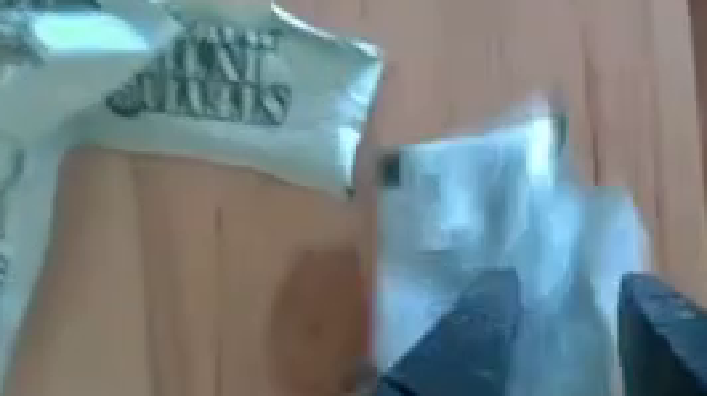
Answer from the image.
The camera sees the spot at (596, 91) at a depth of 13.7 cm.
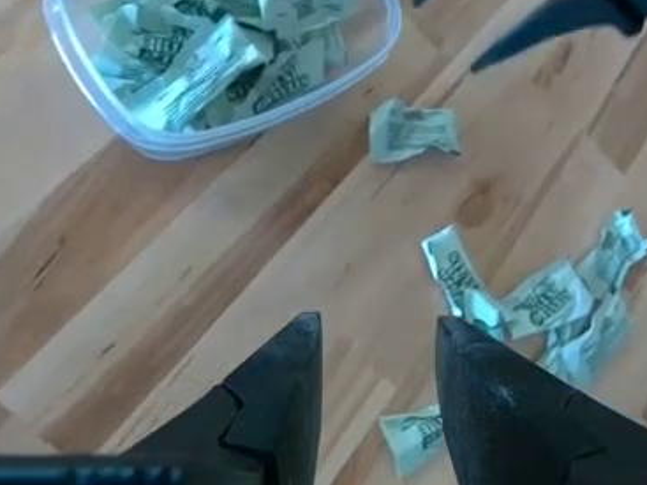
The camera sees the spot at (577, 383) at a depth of 30.8 cm.
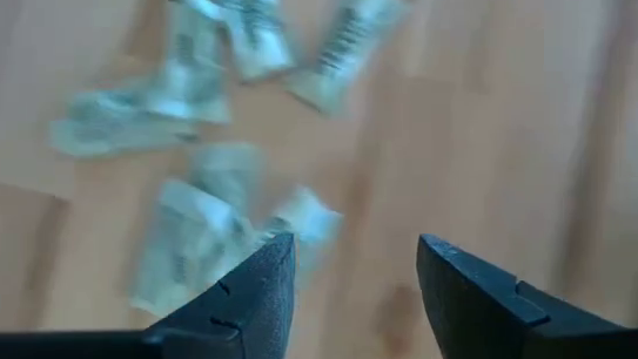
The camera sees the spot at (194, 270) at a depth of 16.1 cm.
